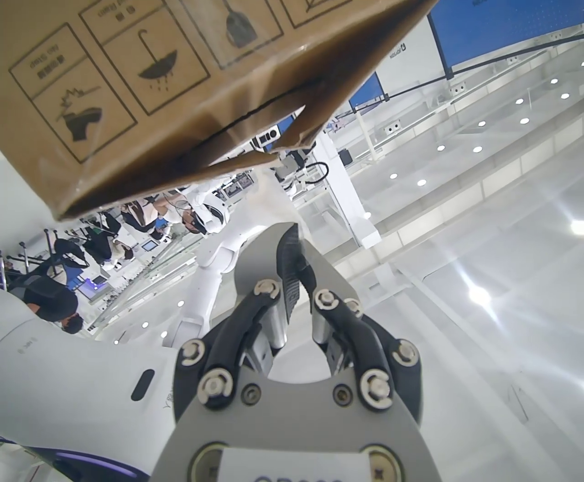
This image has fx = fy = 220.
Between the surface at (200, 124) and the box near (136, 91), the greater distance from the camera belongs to the surface at (200, 124).
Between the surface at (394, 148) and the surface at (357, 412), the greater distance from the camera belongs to the surface at (394, 148).
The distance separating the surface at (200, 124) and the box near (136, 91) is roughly 3.4cm.
